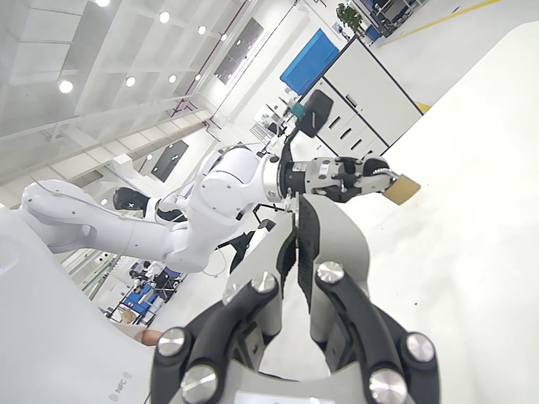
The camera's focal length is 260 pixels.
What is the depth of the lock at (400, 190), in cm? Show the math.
Real size ≈ 3.9 cm
Opposite edges: (391, 200), (412, 180)
Apparent size = √((412 − 391)² + (200 − 180)²) = 29 px
Depth = focal length × real size ÷ apparent size = 260 × 3.9 ÷ 29 = 35.0 cm
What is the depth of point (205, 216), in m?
0.433
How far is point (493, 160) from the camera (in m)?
0.319
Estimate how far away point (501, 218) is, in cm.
26.2
